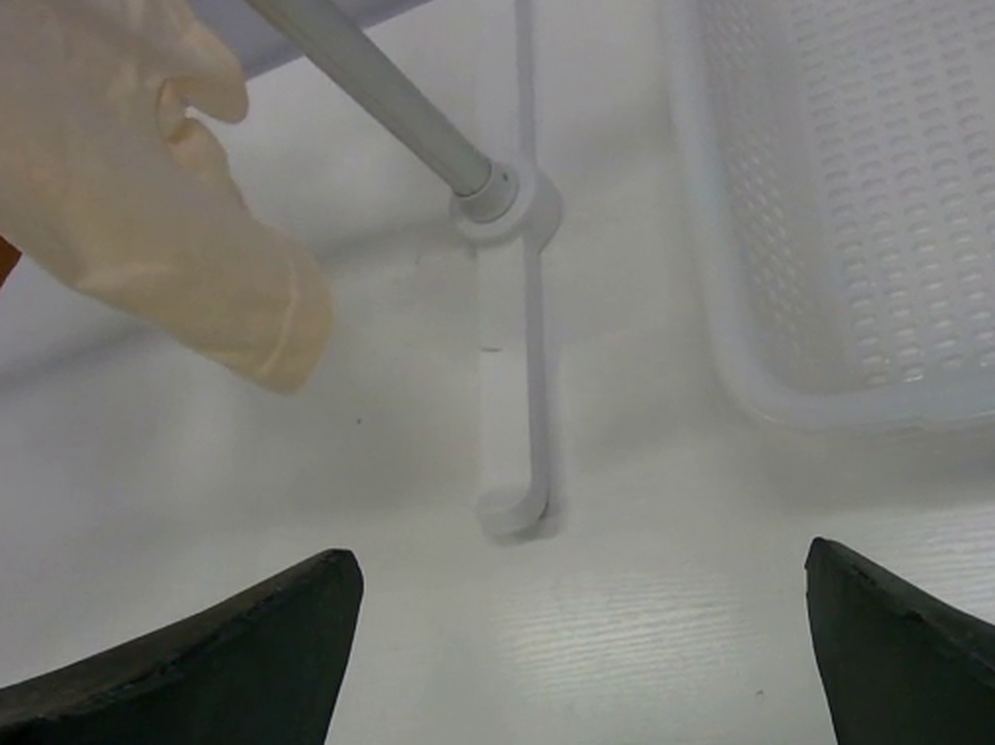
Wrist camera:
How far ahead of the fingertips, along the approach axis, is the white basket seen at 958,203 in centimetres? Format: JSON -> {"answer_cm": 23.8}
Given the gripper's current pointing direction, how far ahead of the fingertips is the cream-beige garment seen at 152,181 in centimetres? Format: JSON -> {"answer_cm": 17.1}
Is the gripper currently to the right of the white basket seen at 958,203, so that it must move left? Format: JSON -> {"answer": false}
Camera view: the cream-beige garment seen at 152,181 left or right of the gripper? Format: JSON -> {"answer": "left"}
